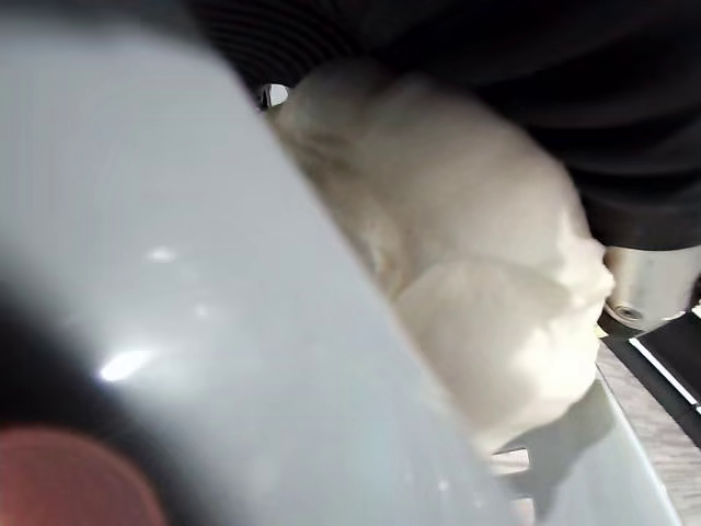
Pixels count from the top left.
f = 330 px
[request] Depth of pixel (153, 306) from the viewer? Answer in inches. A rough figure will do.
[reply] 2 in
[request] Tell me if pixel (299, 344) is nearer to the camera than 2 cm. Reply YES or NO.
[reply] NO
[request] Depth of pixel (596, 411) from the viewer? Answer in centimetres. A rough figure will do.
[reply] 9 cm
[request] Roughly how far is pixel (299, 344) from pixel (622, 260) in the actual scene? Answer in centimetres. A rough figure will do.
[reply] 6 cm
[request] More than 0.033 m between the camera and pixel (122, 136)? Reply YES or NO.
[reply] YES
